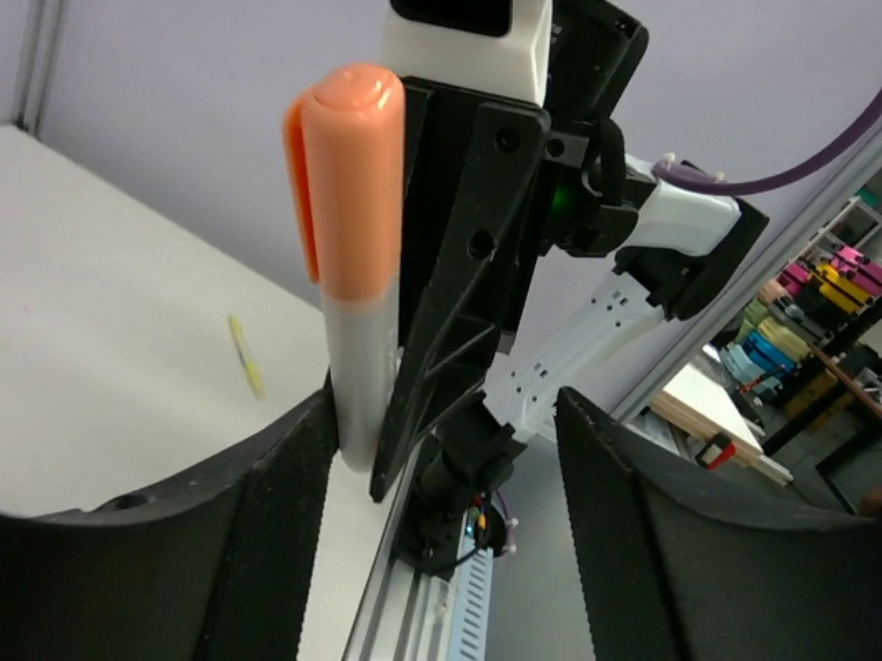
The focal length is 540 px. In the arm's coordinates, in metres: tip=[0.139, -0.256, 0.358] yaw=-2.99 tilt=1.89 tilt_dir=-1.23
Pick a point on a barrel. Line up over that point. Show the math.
Barrel: at (361, 372)
Where the gripper would land: (412, 444)
Offset right in the picture: about -0.025 m
Offset up in the picture: about -0.012 m (measured parallel to the ground, though from here the point appears above the landing spot)
Picture right, in the arm's axes = (cos(yaw), sin(yaw)) = (cos(-2.99), sin(-2.99)) = (-0.989, -0.151)
Picture up, in the arm's axes = (-sin(yaw), cos(yaw)) = (0.151, -0.989)
Move = offset right * picture right + offset up * picture up = -0.025 * (-0.989, -0.151) + (-0.012) * (0.151, -0.989) = (0.023, 0.016) m
Target = tip + move = (0.139, -0.256) + (0.023, 0.016) = (0.162, -0.240) m
Length of the move = sqrt(0.023^2 + 0.016^2) = 0.028 m
Lined up before moving (within 0.02 m)? 0.028 >= 0.02, so no
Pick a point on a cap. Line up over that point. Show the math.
Cap: at (352, 165)
Where the gripper would land: (412, 444)
Offset right in the picture: about -0.047 m
Offset up in the picture: about -0.029 m (measured parallel to the ground, though from here the point appears above the landing spot)
Picture right, in the arm's axes = (cos(yaw), sin(yaw)) = (cos(-2.99), sin(-2.99)) = (-0.989, -0.151)
Picture up, in the arm's axes = (-sin(yaw), cos(yaw)) = (0.151, -0.989)
Move = offset right * picture right + offset up * picture up = -0.047 * (-0.989, -0.151) + (-0.029) * (0.151, -0.989) = (0.042, 0.036) m
Target = tip + move = (0.139, -0.256) + (0.042, 0.036) = (0.181, -0.220) m
Length of the move = sqrt(0.042^2 + 0.036^2) = 0.055 m
Lined up before moving (within 0.02 m)? 0.055 >= 0.02, so no
